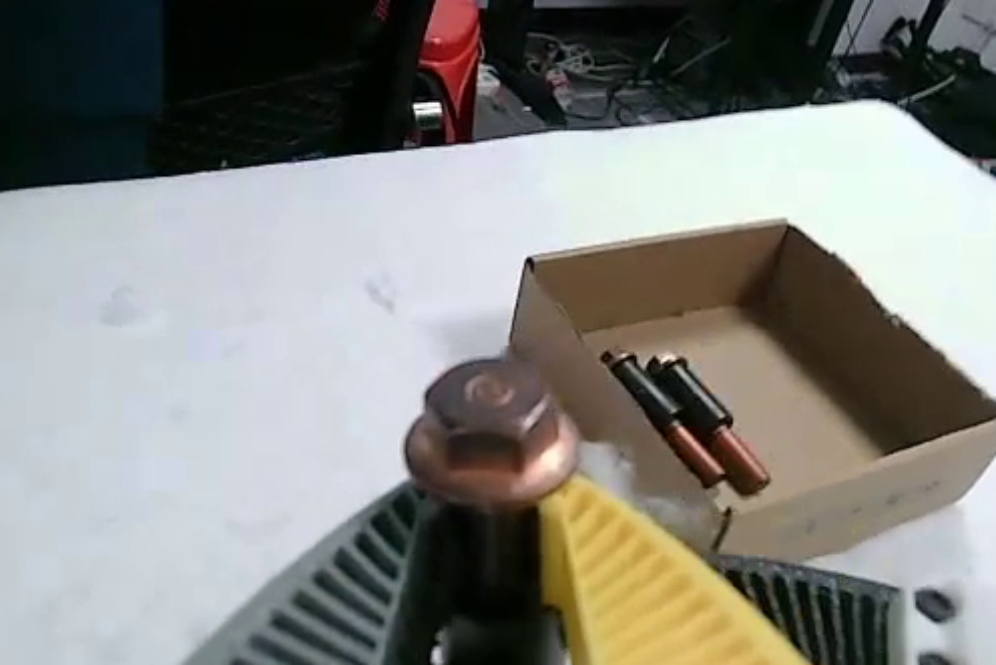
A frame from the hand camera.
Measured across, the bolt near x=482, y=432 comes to 2.0 cm.
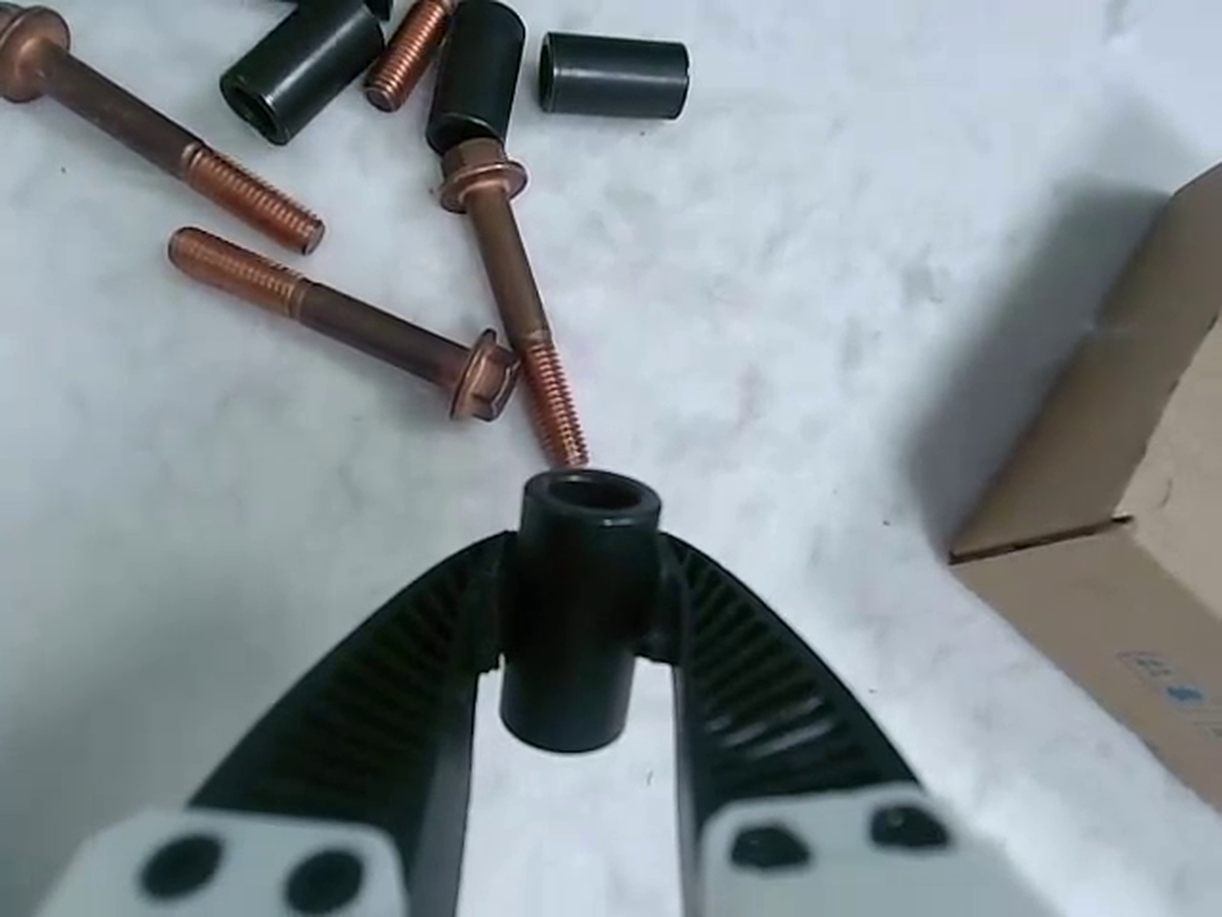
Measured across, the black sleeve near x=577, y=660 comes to 2.1 cm.
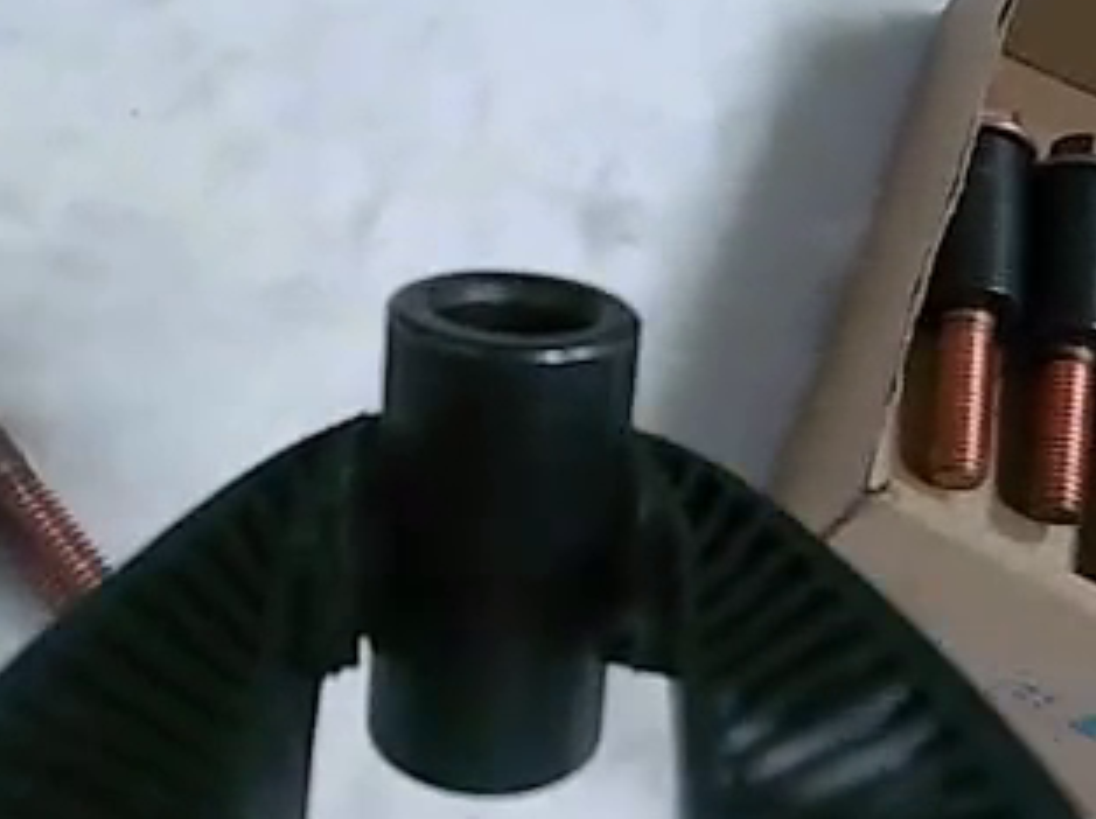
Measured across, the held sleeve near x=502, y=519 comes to 2.4 cm.
